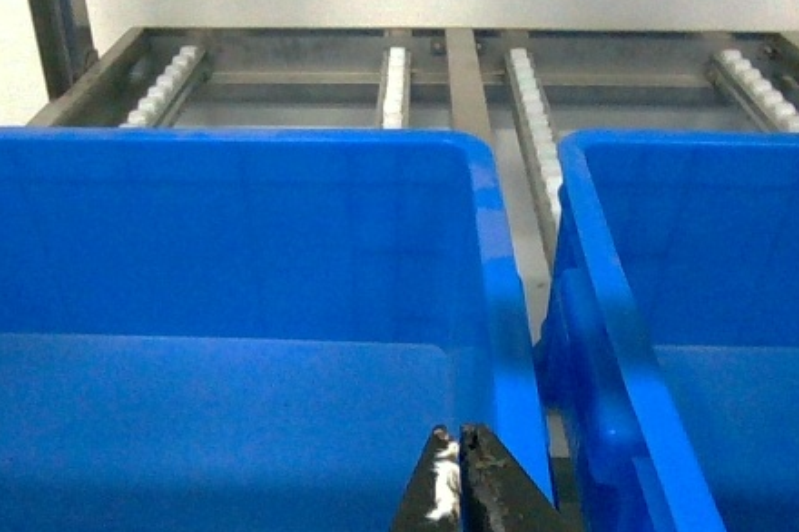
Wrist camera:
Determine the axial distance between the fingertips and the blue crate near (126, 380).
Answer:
Roughly 12.0 inches
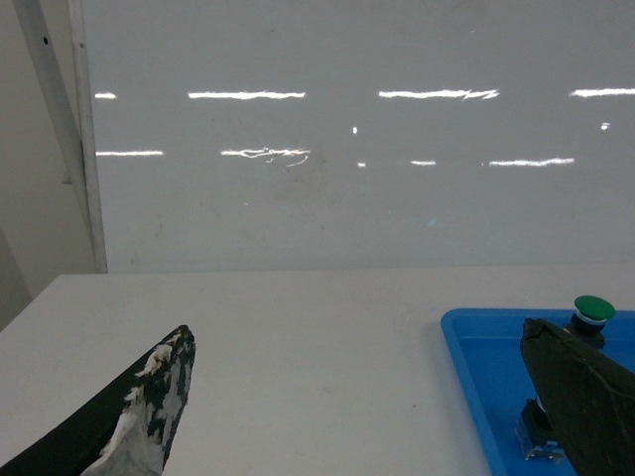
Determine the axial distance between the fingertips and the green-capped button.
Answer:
Roughly 9.9 inches
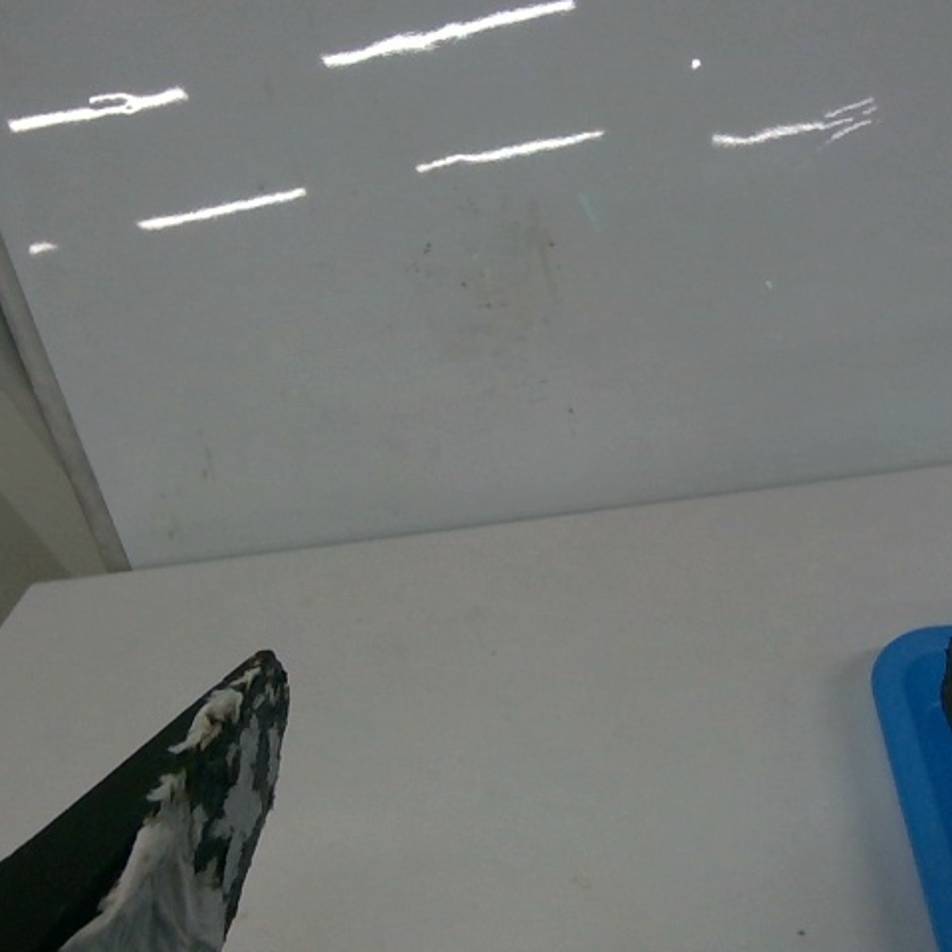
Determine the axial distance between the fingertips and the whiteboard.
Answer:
Roughly 16.9 inches
